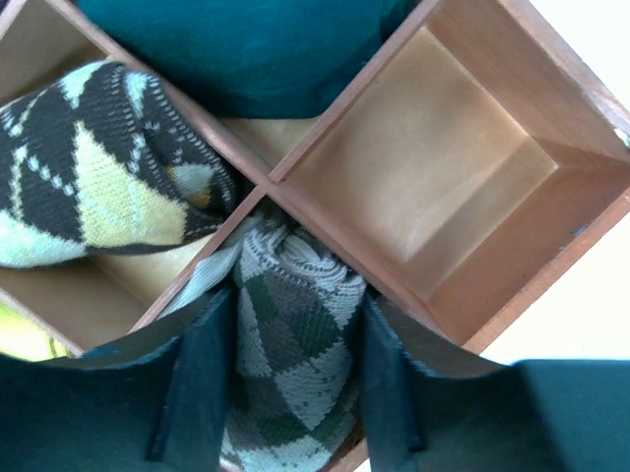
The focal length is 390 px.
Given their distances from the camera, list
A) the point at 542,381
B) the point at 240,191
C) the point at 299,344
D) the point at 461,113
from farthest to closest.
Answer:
the point at 461,113
the point at 240,191
the point at 299,344
the point at 542,381

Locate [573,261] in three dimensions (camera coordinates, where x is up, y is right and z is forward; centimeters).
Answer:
(-0.7, 8.0, 11.7)

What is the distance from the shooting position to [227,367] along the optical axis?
0.394 feet

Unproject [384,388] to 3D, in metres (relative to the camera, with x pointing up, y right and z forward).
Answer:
(-0.035, 0.016, 0.089)

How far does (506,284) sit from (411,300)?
31mm

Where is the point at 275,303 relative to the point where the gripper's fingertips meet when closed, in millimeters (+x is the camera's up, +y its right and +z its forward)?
(0, -4, -45)

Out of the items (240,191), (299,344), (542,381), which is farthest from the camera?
(240,191)

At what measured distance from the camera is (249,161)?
0.367 ft

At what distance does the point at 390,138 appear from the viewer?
15.2 cm

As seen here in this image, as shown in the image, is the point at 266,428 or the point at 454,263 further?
the point at 454,263

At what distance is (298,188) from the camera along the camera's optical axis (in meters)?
0.147

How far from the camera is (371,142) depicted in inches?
6.00

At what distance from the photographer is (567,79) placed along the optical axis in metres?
0.109

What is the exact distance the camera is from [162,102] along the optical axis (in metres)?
0.098

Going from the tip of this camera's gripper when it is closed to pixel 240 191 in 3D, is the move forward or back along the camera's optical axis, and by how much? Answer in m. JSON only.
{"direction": "back", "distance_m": 0.022}

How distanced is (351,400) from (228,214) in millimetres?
74

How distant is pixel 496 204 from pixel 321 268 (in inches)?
3.51

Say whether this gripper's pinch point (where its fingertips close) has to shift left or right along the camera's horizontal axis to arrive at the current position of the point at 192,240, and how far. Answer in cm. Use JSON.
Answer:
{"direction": "left", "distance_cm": 3.8}

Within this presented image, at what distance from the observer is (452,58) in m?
0.146

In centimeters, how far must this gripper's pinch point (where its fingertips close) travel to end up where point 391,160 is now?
6.1

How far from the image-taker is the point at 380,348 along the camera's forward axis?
95mm

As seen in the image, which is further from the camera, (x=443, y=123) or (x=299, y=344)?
(x=443, y=123)

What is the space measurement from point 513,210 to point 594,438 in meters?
0.142

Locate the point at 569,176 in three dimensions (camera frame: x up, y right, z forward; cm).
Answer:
(2.3, 9.5, 14.2)

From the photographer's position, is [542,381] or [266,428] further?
[266,428]

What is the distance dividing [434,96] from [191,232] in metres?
0.105

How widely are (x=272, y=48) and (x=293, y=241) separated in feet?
0.185
